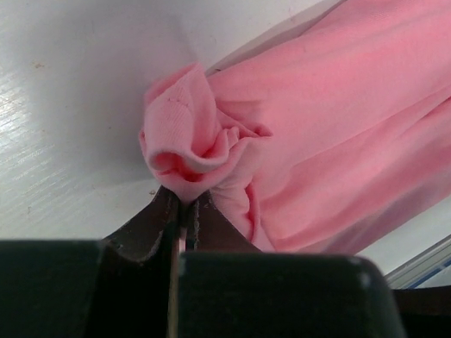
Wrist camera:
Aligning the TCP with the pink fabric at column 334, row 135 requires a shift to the right.
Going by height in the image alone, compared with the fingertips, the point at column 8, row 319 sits lower.
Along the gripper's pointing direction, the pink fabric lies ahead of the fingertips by 3.4 cm.
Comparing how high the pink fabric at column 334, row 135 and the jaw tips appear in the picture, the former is higher.
